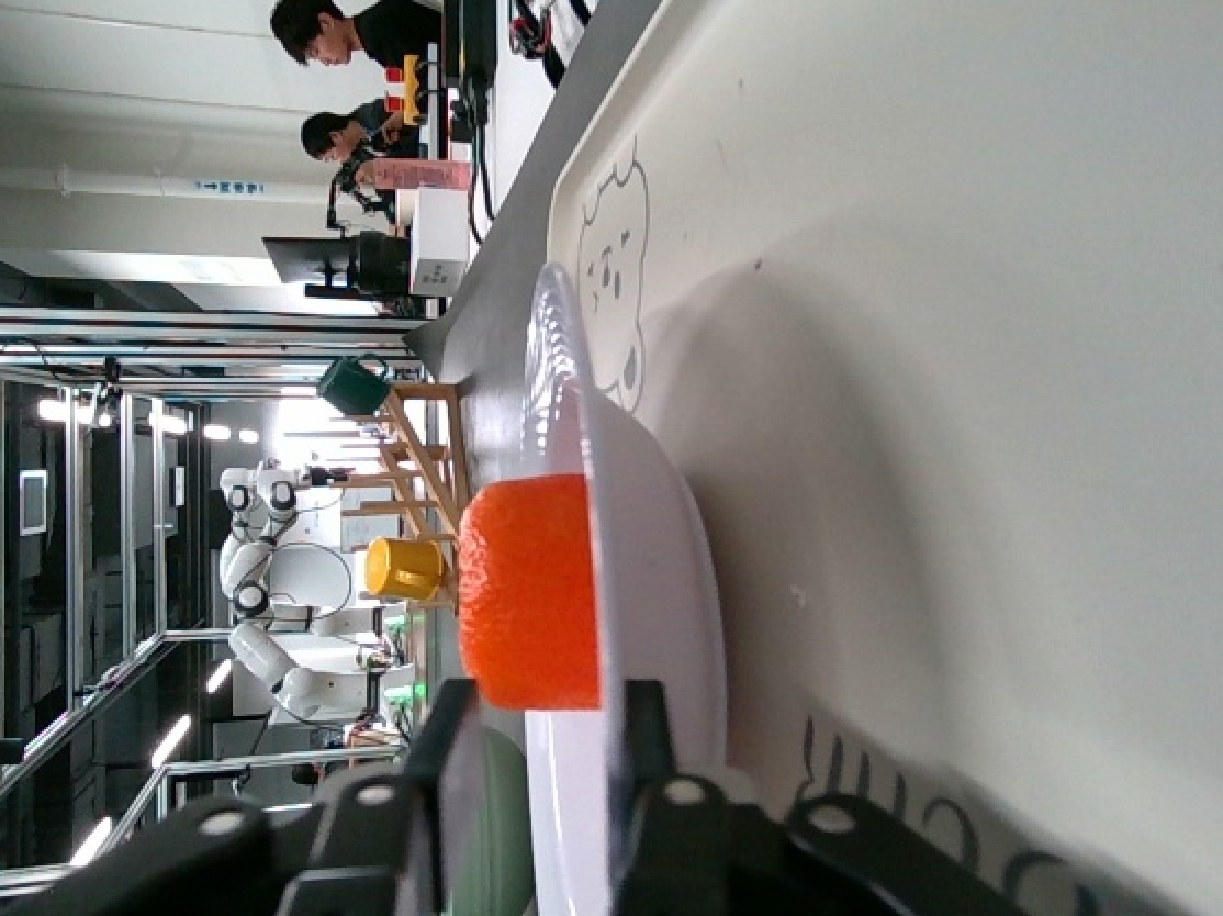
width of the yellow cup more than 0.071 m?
yes
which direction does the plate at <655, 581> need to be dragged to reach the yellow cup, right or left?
left
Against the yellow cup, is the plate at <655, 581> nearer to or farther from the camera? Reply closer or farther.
closer
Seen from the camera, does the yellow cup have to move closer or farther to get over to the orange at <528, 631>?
closer
